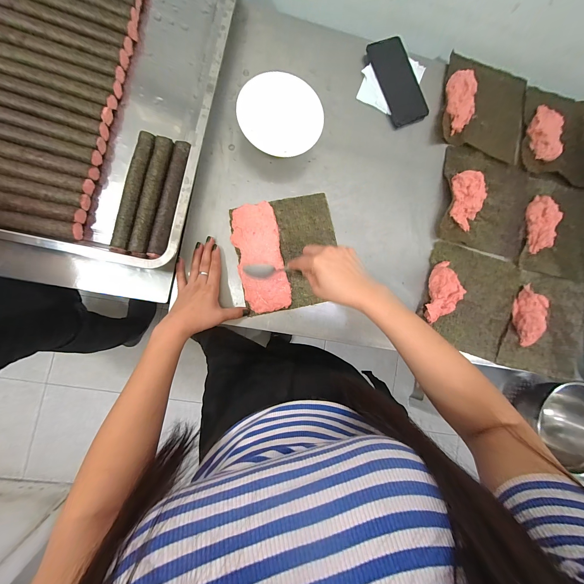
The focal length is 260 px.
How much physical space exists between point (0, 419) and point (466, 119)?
6.305ft

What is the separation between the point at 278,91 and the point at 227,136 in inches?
4.50

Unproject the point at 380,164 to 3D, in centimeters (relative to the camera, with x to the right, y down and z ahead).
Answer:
(17.6, -25.3, 50.8)

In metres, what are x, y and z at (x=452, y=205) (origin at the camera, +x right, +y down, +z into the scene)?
(0.314, -0.169, 0.502)

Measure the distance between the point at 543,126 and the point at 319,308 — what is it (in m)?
0.596

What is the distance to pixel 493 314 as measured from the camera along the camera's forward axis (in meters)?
0.509

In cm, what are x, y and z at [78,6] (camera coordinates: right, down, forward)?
(-34.6, -46.2, 41.6)

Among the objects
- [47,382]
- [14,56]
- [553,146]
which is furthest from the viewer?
[47,382]

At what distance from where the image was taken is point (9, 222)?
383mm

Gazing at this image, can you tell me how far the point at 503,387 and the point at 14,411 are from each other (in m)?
1.974

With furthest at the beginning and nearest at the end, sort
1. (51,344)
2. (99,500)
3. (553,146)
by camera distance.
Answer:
(51,344), (553,146), (99,500)

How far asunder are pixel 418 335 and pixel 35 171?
60.1 centimetres

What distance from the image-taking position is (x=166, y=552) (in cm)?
13.7

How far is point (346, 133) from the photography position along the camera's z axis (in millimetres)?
501

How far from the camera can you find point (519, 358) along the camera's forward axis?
511 mm

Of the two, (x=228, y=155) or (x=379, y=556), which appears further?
(x=228, y=155)

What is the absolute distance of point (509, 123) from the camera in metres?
0.543

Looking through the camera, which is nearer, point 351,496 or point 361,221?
point 351,496

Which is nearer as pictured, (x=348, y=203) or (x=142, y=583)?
(x=142, y=583)

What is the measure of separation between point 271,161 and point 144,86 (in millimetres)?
254

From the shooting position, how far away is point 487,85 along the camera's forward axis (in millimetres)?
543

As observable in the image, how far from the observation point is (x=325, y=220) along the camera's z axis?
1.578 feet

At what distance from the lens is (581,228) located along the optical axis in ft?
1.768
